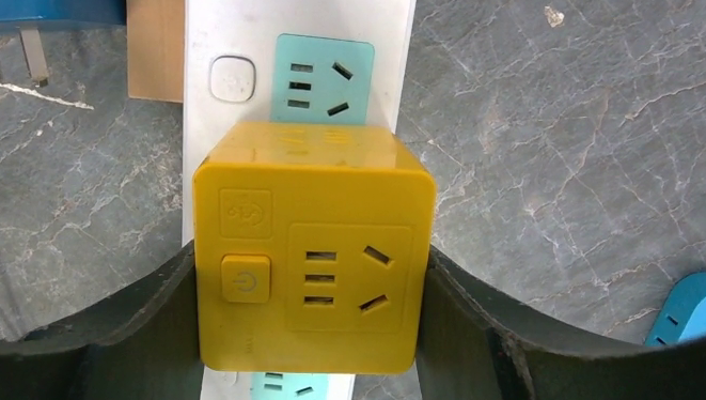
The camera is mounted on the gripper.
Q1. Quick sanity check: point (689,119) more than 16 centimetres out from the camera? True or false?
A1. true

